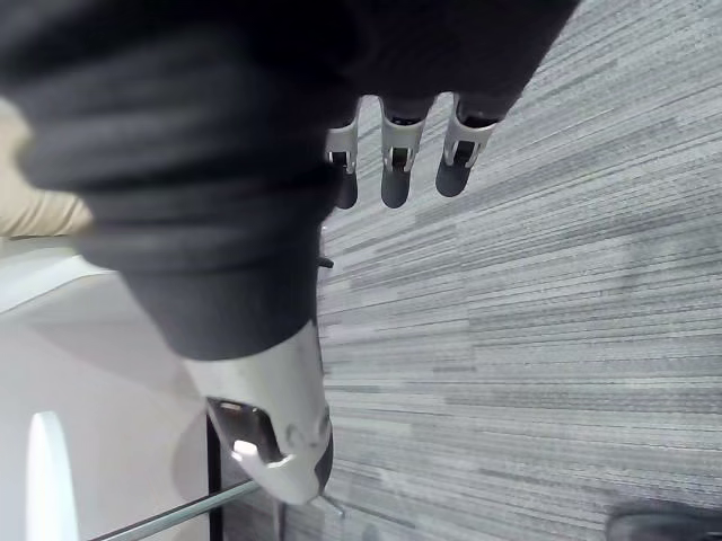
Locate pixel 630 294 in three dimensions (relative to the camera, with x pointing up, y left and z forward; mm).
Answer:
(-22, -399, 490)

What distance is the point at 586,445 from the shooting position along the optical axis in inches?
20.32

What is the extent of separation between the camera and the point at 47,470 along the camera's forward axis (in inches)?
21.04

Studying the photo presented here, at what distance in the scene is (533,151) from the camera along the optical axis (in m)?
0.591

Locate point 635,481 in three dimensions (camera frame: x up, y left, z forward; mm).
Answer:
(-284, -397, 470)

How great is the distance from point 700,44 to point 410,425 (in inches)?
30.71

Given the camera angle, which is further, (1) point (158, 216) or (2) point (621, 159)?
(2) point (621, 159)

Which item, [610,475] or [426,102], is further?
[610,475]

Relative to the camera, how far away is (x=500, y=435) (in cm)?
60.5

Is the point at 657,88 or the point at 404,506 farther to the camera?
the point at 404,506

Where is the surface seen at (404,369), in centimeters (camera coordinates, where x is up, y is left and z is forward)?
(-19.9, -11.7, 76.2)

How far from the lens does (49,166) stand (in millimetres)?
46

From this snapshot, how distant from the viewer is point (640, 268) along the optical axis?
1.585ft

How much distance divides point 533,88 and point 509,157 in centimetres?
11.7

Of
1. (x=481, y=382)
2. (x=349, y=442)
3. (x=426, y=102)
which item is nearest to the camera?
(x=426, y=102)

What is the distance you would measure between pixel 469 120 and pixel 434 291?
633 mm

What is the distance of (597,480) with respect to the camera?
1.647 feet

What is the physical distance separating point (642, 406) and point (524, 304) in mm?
208

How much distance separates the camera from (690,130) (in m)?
0.450

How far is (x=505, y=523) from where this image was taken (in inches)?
23.13

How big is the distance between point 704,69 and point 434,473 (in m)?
0.779

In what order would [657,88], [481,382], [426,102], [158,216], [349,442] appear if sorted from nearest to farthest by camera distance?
[158,216] < [426,102] < [657,88] < [481,382] < [349,442]

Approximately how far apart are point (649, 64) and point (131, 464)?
1652 millimetres
